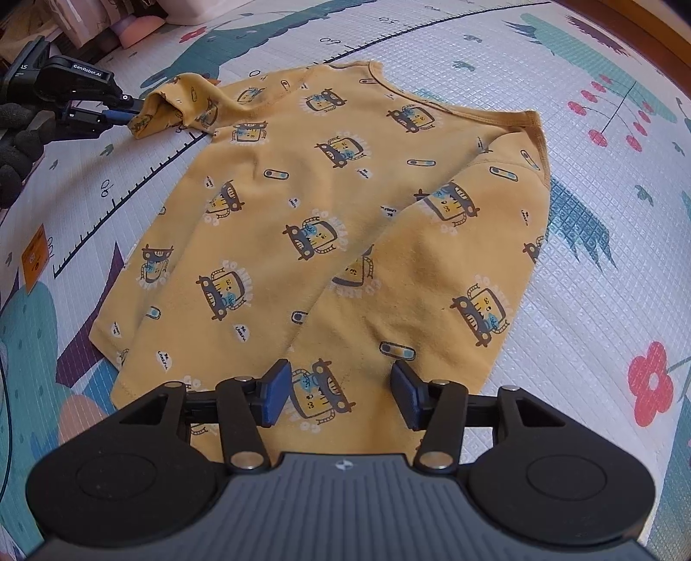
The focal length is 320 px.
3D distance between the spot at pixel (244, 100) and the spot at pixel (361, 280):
23 cm
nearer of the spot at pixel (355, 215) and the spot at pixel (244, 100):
the spot at pixel (355, 215)
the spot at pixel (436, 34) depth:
30 cm
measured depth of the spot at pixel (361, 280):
18 cm
